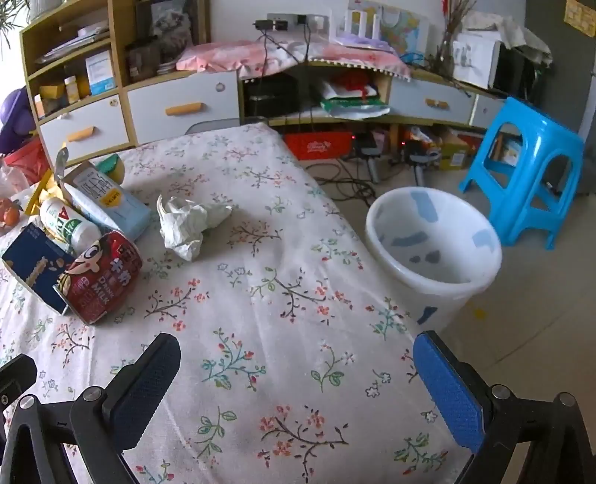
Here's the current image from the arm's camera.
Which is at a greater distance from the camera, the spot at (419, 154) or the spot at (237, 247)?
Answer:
The spot at (419, 154).
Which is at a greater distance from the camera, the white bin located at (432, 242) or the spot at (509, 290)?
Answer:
The spot at (509, 290).
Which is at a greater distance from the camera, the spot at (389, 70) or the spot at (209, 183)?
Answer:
The spot at (389, 70).
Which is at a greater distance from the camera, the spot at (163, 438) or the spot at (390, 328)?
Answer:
The spot at (390, 328).
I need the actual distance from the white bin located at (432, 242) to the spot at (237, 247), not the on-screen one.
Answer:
32.3 cm.
